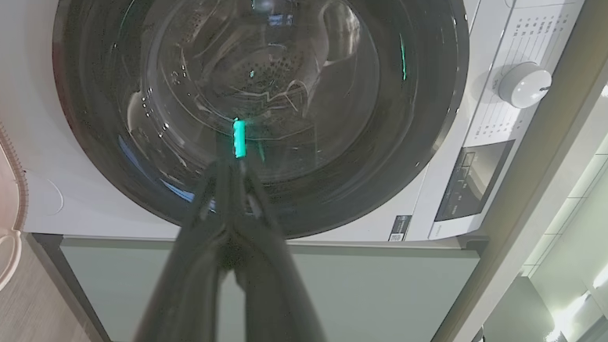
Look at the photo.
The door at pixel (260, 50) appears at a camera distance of 474 mm.
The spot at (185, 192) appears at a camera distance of 551 mm.
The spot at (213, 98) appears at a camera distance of 514 mm.
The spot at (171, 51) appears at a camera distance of 462 mm.
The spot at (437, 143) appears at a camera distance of 528 mm.
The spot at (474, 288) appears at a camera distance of 829 mm.
